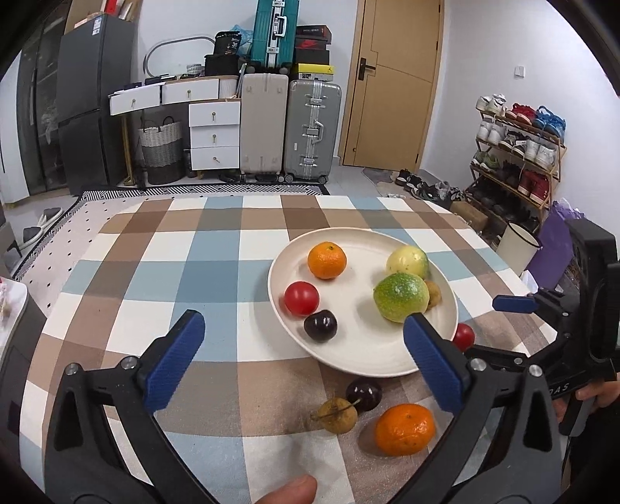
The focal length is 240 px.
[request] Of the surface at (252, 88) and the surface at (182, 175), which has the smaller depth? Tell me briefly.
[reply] The surface at (252, 88) is nearer the lens.
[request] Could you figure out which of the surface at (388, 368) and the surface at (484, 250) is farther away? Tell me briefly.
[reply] The surface at (484, 250) is deeper.
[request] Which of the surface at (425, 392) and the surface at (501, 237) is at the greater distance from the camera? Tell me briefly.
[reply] The surface at (501, 237) is the more distant one.
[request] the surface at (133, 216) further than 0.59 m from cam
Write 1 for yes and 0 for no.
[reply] 0
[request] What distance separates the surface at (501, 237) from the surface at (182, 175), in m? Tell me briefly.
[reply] It's about 2.551 m.
